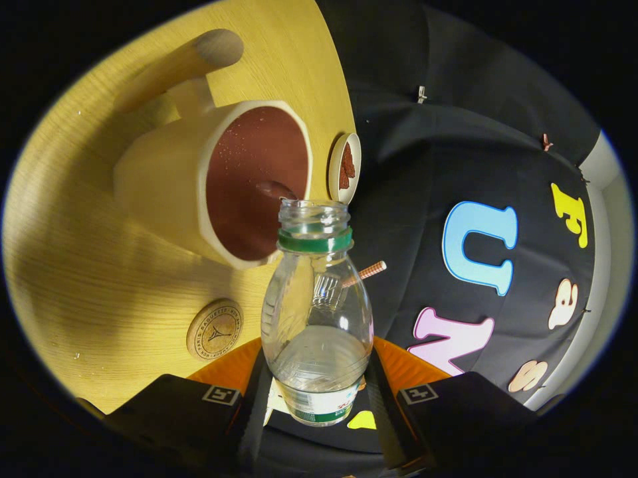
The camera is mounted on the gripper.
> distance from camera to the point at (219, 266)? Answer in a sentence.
Seen from the camera, the point at (219, 266) lies at a depth of 8.0 inches.
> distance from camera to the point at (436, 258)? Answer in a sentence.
Seen from the camera, the point at (436, 258) lies at a depth of 22.7 inches.
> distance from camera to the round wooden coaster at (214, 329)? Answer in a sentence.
Seen from the camera, the round wooden coaster at (214, 329) lies at a depth of 7.7 inches.
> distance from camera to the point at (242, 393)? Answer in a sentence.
Seen from the camera, the point at (242, 393) lies at a depth of 2.7 inches.
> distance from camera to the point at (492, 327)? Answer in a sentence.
Seen from the camera, the point at (492, 327) lies at a depth of 18.6 inches.
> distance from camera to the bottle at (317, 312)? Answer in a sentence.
Seen from the camera, the bottle at (317, 312) lies at a depth of 3.5 inches.
